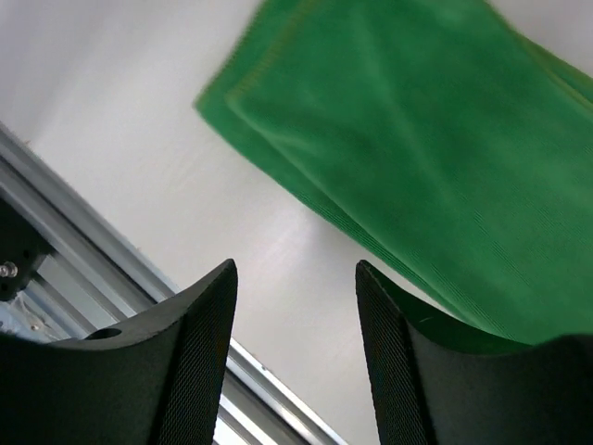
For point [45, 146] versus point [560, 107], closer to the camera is point [560, 107].
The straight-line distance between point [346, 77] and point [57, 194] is 24.6 centimetres.
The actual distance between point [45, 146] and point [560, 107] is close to 35.9 centimetres.
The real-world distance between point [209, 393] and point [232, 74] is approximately 20.6 centimetres.
